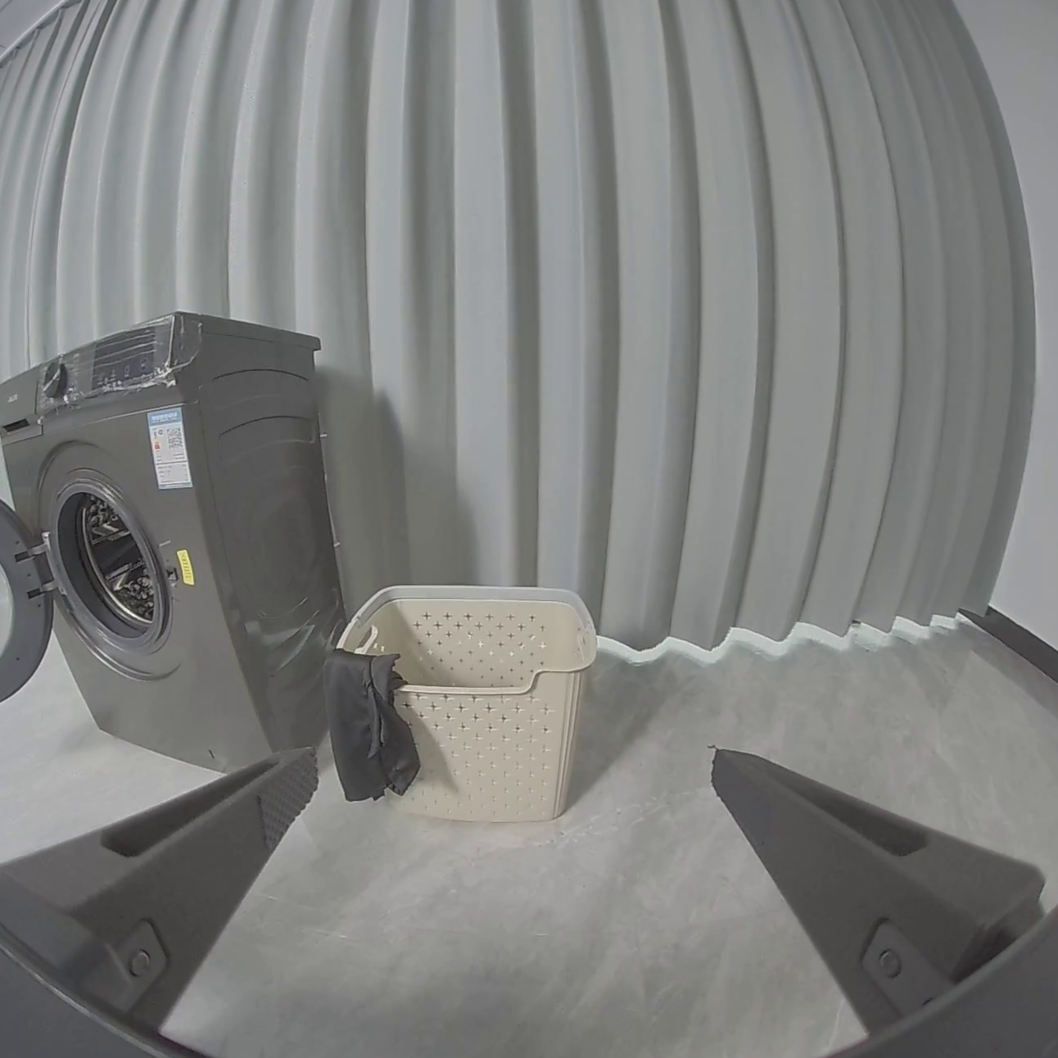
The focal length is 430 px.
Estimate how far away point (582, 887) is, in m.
0.55
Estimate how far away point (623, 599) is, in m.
1.14
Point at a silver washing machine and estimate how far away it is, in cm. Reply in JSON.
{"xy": [163, 530], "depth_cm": 54.1}
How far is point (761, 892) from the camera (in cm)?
49.4
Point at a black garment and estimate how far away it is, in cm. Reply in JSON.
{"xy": [370, 739], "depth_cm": 55.6}
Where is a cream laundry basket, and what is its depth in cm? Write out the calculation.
Location: (490, 666)
Endpoints: (461, 819), (470, 586)
Apparent span = √((470 - 461)² + (819 - 586)²) = 233 px
Physical span ≈ 42.4 cm
Distance = focal length · physical span / apparent span = 430 · 42.4 / 233 = 78.2 cm
